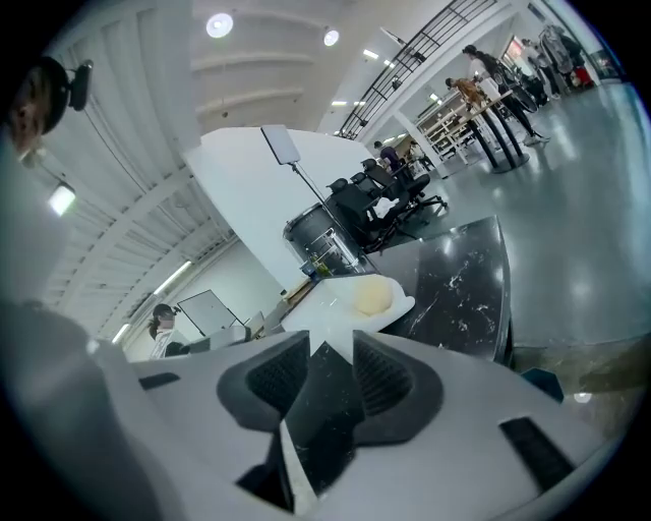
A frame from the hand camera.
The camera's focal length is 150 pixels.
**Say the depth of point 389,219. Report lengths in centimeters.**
149.8 centimeters

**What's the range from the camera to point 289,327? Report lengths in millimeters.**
539 millimeters

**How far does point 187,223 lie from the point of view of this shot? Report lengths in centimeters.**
240.9 centimeters

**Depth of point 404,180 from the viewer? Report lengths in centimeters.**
171.1 centimeters

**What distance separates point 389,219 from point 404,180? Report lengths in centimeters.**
70.2 centimeters

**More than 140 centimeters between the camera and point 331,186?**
Yes

